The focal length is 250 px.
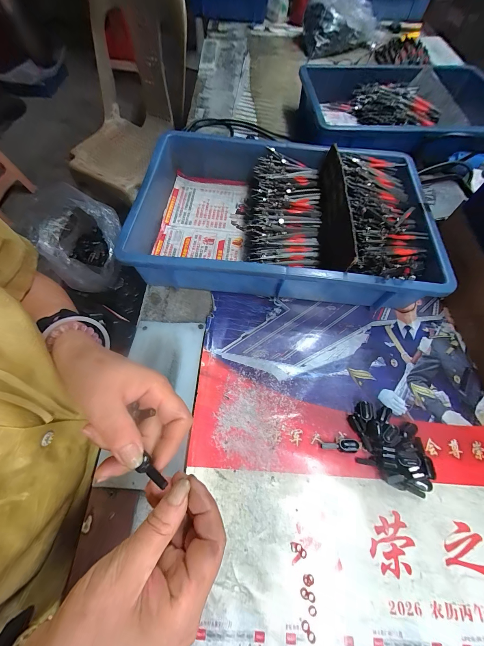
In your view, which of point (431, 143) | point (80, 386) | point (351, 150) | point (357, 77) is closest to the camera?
point (80, 386)

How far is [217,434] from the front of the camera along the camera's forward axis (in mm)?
297

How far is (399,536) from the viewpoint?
262mm

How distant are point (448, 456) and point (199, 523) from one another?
306 mm

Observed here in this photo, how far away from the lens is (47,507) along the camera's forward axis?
22.6cm

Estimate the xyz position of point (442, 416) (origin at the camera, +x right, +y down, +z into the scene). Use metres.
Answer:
(0.256, 0.119, 0.317)

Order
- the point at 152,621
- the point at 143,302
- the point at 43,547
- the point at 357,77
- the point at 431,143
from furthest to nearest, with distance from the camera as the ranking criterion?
the point at 357,77 → the point at 431,143 → the point at 143,302 → the point at 43,547 → the point at 152,621

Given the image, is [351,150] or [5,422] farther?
[351,150]

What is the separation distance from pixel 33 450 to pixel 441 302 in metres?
0.544

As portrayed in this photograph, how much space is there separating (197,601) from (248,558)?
135 millimetres

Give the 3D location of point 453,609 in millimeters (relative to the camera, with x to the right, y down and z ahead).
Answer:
(204, 277, 240)

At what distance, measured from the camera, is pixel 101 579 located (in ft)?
0.473

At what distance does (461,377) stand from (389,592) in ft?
0.861

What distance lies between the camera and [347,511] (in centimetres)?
27.1

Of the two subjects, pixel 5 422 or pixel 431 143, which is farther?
pixel 431 143

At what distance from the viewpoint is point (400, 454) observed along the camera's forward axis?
282mm

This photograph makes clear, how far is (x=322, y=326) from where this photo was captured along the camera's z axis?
36.8 centimetres

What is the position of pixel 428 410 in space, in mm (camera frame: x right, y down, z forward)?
(242, 113, 320)

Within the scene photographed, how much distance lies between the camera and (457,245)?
0.367 m

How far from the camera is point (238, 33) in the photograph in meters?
0.875

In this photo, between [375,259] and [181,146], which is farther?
[181,146]

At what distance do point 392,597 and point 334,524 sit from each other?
7.5cm

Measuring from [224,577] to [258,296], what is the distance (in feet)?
1.058
